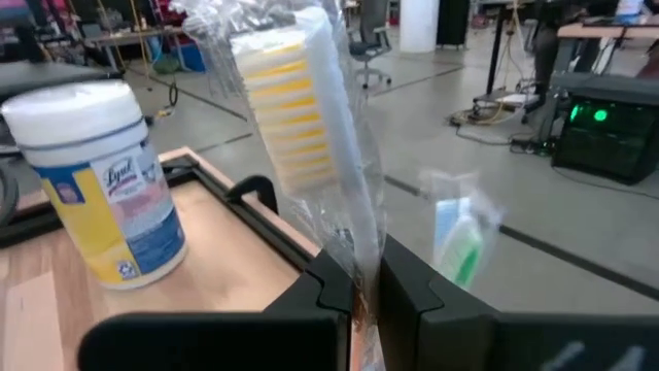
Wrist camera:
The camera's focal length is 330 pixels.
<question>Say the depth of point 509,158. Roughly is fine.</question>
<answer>2.4 meters</answer>
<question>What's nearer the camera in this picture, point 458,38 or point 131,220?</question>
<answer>Point 131,220</answer>
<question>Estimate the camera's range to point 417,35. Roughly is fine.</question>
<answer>5.5 meters</answer>
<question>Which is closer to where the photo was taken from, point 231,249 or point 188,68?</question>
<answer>Point 231,249</answer>
